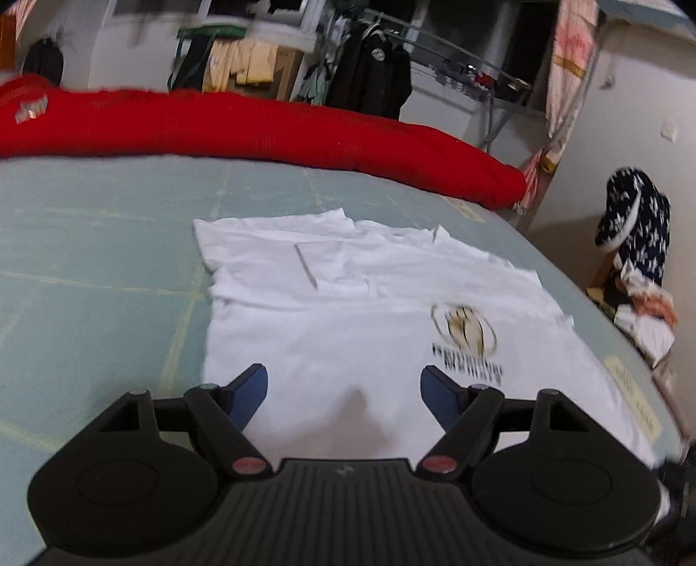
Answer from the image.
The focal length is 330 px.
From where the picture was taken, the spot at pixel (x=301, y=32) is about 1.633 meters away.
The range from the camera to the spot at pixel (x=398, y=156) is 0.707 meters.
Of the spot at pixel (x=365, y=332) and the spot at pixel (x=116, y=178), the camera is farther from the spot at pixel (x=116, y=178).
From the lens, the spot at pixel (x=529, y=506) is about 0.041 meters away.
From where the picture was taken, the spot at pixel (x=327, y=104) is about 1.510 meters away.
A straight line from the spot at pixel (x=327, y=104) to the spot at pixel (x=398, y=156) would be 1.066 meters long.
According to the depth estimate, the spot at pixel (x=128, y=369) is 0.173 meters from the camera.
